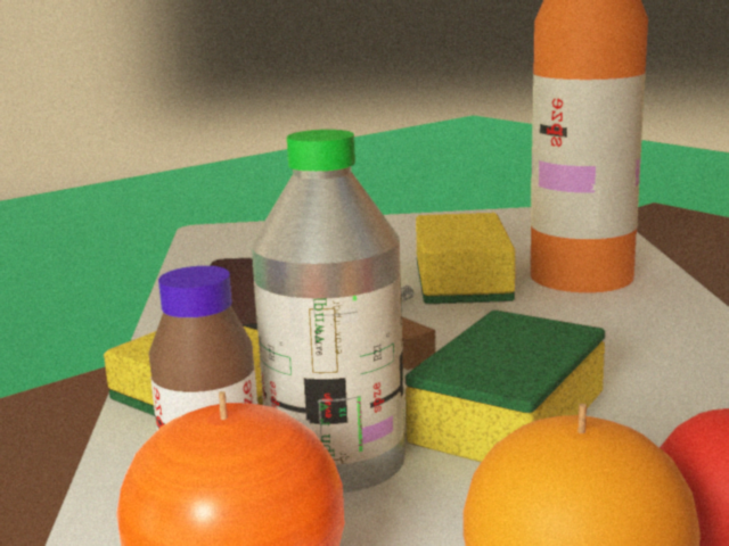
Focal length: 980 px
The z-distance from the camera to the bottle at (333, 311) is 42.2 cm.
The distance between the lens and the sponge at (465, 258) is 67.2 cm.
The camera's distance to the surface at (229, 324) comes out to 41.5 cm.
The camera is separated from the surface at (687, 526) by 32.3 cm.
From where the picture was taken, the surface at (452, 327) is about 64.1 cm away.
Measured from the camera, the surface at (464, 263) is 67.3 cm away.
